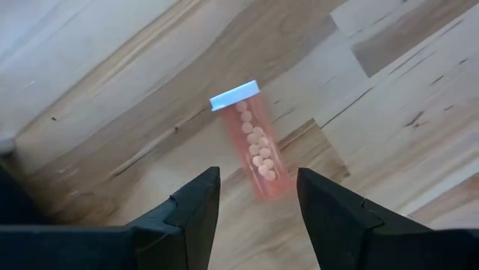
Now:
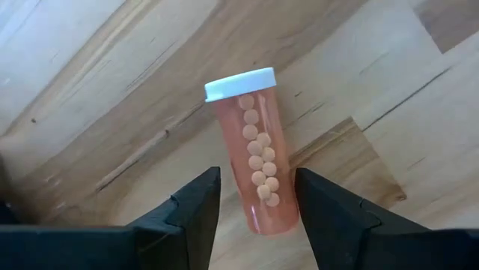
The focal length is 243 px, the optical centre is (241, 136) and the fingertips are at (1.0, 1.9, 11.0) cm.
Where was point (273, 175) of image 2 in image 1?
[268, 157]
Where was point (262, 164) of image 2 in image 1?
[259, 150]
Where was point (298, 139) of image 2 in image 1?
[278, 133]
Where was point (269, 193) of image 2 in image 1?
[267, 171]
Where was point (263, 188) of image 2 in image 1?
[262, 168]
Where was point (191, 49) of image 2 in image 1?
[200, 65]
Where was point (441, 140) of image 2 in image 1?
[370, 134]
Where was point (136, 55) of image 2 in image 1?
[154, 66]
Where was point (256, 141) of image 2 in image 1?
[252, 133]
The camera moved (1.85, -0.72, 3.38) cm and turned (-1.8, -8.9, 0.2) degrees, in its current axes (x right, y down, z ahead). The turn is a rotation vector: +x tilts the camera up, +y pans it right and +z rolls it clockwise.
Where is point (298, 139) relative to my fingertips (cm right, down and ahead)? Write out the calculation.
Match in image 1: (278, 133)
Lens distortion: small
With the camera's turn undone = (278, 133) rotated by (1.8, 8.9, -0.2) degrees = (318, 125)
Shift in x = 318 − 298 = 20 px
Pixels from centre = 318 − 241 = 77 px
Depth = (focal length × move right − pixels from centre × move ahead) / shift = (243 × 1.85 − 77 × 3.38) / 20 = (449.55 − 260.26) / 20 = 189.29 / 20 = 9.5 cm
Right of the camera = (x − centre x) × depth / focal length = (298 − 241) × 9.5 / 243 = 2.2 cm
Down from the camera = (y − centre y) × depth / focal length = (139 − 136) × 9.5 / 243 = 0.1 cm
Offset = (right, down, depth) − fingertips = (2.2, 0.1, 9.5) − (1.0, 1.9, 11.0) = (1.2, -1.8, -1.5) cm
Between the fingers? no
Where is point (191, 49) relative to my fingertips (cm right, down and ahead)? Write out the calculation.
Match in image 1: (200, 65)
Lens distortion: small
With the camera's turn undone = (200, 65) rotated by (1.8, 8.9, -0.2) degrees = (238, 58)
Shift in x = 238 − 191 = 47 px
Pixels from centre = 238 − 241 = -3 px
Depth = (focal length × move right − pixels from centre × move ahead) / shift = (243 × 1.85 − (-3) × 3.38) / 47 = (449.55 − (-10.14)) / 47 = 459.69 / 47 = 9.8 cm
Right of the camera = (x − centre x) × depth / focal length = (191 − 241) × 9.8 / 243 = -2.0 cm
Down from the camera = (y − centre y) × depth / focal length = (49 − 136) × 9.8 / 243 = -3.5 cm
Offset = (right, down, depth) − fingertips = (-2.0, -3.5, 9.8) − (1.0, 1.9, 11.0) = (-3.0, -5.4, -1.2) cm
Between the fingers? no
